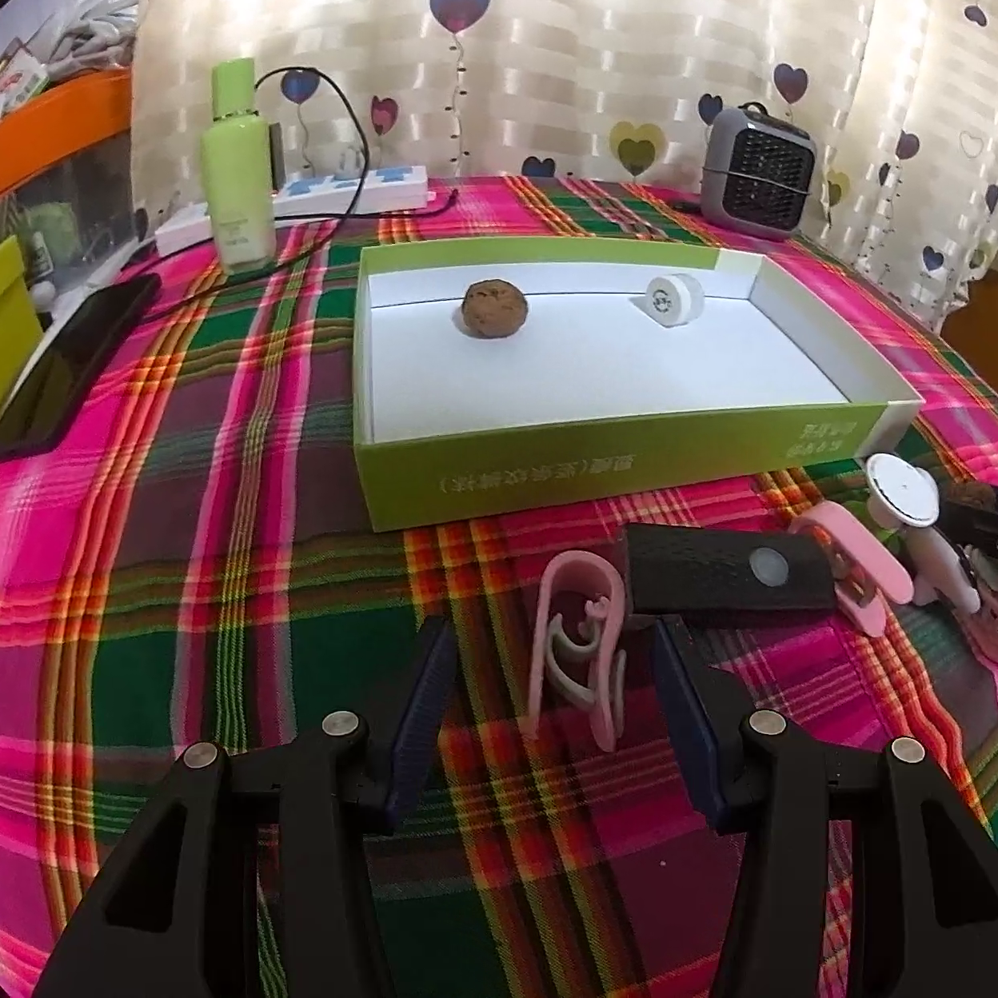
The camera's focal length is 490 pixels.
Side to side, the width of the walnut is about 1.2 inches.
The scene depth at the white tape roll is 9.1 inches.
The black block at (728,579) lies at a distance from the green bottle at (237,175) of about 13.5 inches.
